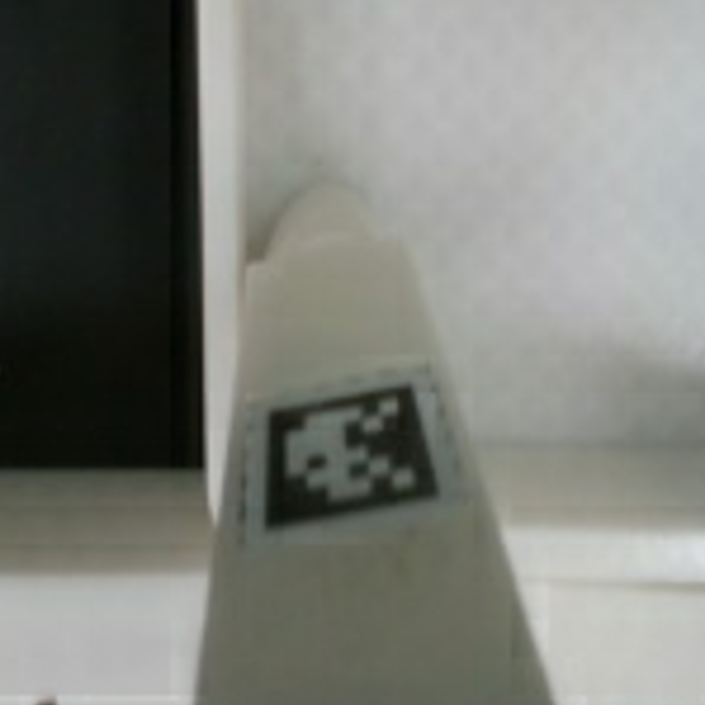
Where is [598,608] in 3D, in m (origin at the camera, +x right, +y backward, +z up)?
(0.053, -0.163, -0.031)

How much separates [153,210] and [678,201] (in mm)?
120

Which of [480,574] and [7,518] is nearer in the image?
[480,574]

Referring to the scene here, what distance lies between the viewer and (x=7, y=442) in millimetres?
176

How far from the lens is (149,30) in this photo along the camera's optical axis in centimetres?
16.1

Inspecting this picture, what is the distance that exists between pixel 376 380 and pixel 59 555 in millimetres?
84

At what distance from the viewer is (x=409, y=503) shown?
8.9cm

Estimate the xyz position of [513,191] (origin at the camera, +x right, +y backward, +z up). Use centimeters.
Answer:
(3.7, -17.2, 2.1)

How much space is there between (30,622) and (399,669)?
109 mm

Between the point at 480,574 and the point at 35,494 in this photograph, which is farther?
the point at 35,494

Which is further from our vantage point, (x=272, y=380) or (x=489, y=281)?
(x=489, y=281)

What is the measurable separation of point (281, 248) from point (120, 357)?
4.5cm

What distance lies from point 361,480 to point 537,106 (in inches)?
3.68

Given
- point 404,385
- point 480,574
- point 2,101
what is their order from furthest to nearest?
point 2,101 → point 404,385 → point 480,574

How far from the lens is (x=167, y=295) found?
0.172 meters

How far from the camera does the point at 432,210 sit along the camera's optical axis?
17.1cm

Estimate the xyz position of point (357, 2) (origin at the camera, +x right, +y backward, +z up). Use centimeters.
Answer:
(0.1, -16.2, 4.2)

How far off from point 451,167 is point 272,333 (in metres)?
0.061

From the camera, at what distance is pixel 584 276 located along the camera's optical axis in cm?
17.6

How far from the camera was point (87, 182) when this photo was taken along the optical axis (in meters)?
0.166

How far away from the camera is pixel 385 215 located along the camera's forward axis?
171 millimetres

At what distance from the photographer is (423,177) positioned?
169mm

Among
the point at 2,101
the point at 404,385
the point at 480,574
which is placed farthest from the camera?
the point at 2,101
